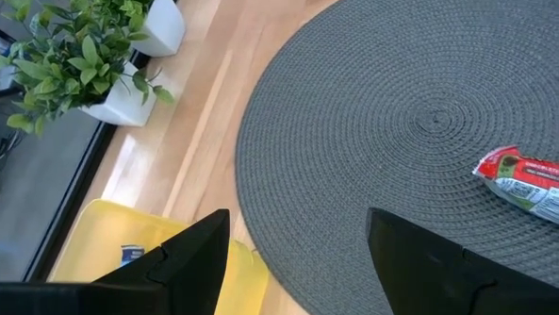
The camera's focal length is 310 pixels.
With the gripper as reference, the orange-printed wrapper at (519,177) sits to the right.
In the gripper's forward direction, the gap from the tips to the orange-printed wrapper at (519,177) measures 78 mm.
